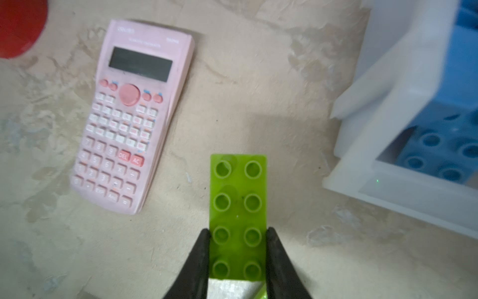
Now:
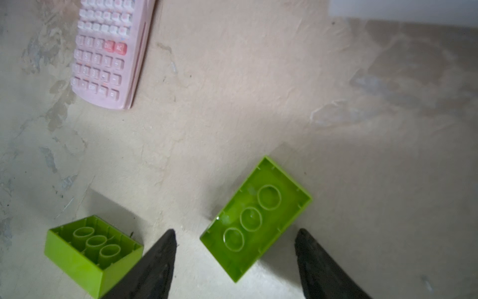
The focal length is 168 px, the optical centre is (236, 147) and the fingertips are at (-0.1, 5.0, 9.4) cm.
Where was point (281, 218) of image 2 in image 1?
out of view
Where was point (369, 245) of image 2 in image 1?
out of view
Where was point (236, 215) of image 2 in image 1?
out of view
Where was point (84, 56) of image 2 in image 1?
[92, 159]
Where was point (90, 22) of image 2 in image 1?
[101, 128]
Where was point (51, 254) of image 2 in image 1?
out of view
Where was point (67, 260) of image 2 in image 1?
out of view
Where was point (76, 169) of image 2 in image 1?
[65, 268]
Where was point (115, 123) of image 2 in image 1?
[120, 222]
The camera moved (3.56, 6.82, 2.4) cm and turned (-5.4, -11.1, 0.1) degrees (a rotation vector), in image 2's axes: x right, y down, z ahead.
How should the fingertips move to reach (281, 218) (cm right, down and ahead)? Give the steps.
In image 1: out of view, so can't triangulate
Estimated depth ≈ 9.0 cm
Right of the camera ≈ 2.4 cm
Down from the camera ≈ 3.6 cm
Offset = (right, down, depth) - fingertips = (2.4, 3.6, 9.0) - (-0.1, 5.0, 9.4) = (2.5, -1.4, -0.4) cm
Between the fingers? maybe
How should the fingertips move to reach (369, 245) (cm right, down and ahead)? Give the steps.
In image 1: out of view, so can't triangulate
Estimated depth ≈ 8.7 cm
Right of the camera ≈ 6.9 cm
Down from the camera ≈ 4.7 cm
Offset = (right, down, depth) - fingertips = (6.9, 4.7, 8.7) - (-0.1, 5.0, 9.4) = (7.0, -0.3, -0.7) cm
Between the fingers? no
